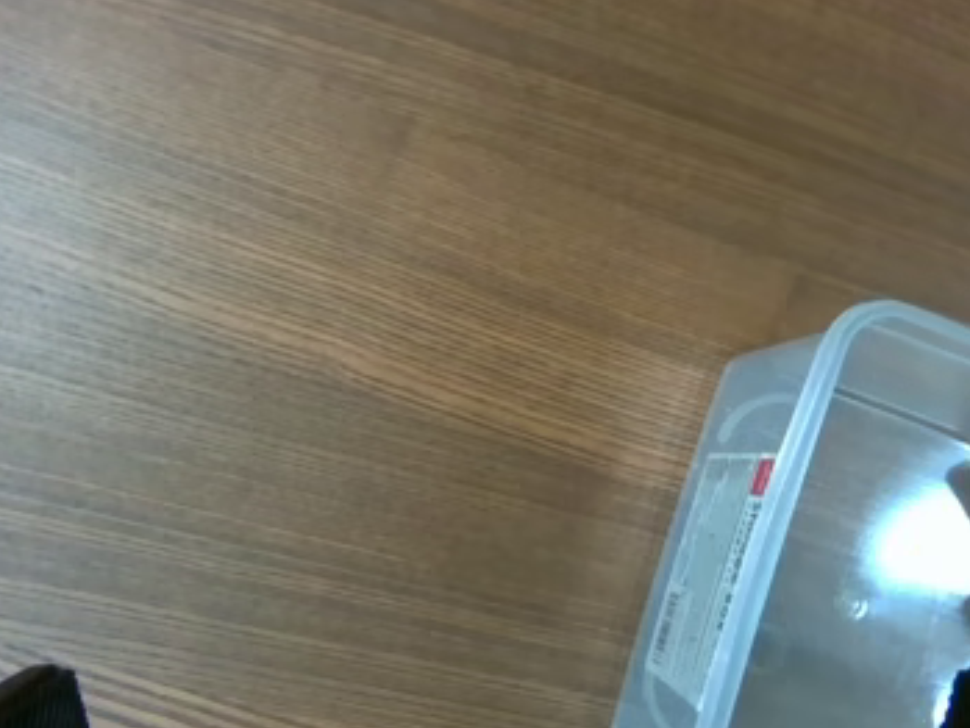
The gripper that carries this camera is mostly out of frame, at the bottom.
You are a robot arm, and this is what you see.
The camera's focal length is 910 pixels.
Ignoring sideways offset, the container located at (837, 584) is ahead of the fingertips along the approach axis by 22.6 centimeters.
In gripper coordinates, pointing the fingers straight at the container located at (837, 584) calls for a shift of 12.9 centimeters right and 16.0 centimeters down.
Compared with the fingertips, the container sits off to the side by 12.9 centimeters right.
